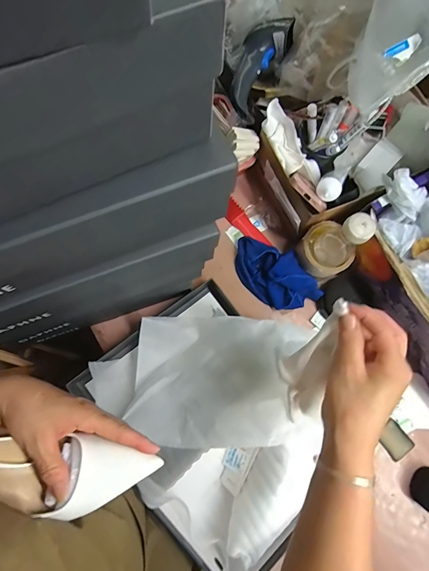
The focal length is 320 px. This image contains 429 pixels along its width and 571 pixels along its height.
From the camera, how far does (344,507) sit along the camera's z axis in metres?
0.262

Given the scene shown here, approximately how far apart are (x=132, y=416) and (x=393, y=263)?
454mm

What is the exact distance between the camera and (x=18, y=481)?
31.7 centimetres

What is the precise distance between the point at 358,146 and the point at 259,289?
1.094 feet

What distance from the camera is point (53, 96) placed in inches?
6.01

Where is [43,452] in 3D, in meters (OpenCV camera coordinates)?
(-0.156, 0.153, 0.294)

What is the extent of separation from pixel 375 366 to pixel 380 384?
0.017 meters

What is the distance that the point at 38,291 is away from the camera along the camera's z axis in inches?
12.09

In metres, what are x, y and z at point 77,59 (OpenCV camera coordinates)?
(-0.060, -0.099, 0.141)

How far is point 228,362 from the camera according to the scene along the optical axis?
1.694 ft

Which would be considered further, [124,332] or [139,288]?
[124,332]

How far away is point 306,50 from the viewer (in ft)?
1.693

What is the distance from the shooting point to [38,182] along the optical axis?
19.8 cm

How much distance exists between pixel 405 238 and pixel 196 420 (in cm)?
40.7

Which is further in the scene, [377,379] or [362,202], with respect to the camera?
[362,202]

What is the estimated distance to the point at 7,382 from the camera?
31.9 cm

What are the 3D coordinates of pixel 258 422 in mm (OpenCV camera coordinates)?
(61, 188, 439)

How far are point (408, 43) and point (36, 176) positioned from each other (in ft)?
1.518

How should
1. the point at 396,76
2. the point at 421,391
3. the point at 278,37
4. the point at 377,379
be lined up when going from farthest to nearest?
the point at 421,391
the point at 278,37
the point at 396,76
the point at 377,379

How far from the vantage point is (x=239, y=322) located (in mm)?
545

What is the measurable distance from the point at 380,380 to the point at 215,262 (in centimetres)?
39.7

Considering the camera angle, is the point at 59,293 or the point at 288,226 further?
the point at 288,226

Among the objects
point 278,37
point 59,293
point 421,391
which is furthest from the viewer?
point 421,391
